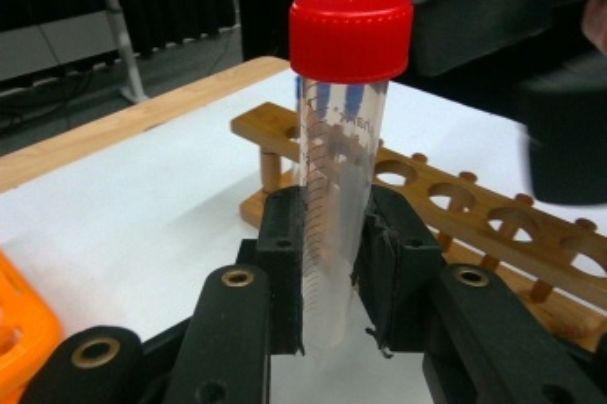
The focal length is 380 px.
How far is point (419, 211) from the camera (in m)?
0.180
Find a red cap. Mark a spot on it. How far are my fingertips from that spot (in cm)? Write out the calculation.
Where the fingertips would meet: at (328, 231), depth ~ 11.4 cm
Red cap: at (351, 28), depth ~ 5.6 cm
Forward = object depth - fingertip depth = 5.6 - 11.4 = -5.8 cm
Right of the fingertips ~ -0.1 cm
Down from the fingertips ~ -3.3 cm
Total distance = sqrt(forward**2 + right**2 + down**2) = sqrt((-5.8)**2 + (-0.1)**2 + (-3.3)**2) = 6.7 cm
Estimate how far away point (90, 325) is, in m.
0.225
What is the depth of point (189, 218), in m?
0.294
